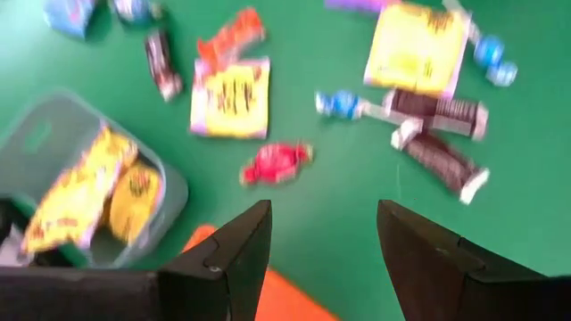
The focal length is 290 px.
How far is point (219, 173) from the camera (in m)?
0.279
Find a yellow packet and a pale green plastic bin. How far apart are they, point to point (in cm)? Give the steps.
Yellow packet: pixel (421, 34), depth: about 26.6 cm
Pale green plastic bin: pixel (45, 142), depth: about 27.4 cm
Difference across the image: about 37.0 cm
Depth difference = 27.4 - 26.6 = 0.8 cm
Total distance = sqrt(difference across the image^2 + depth difference^2) = sqrt(37.0^2 + 0.8^2) = 37.0 cm
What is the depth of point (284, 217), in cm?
26.4
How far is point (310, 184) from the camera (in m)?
0.266
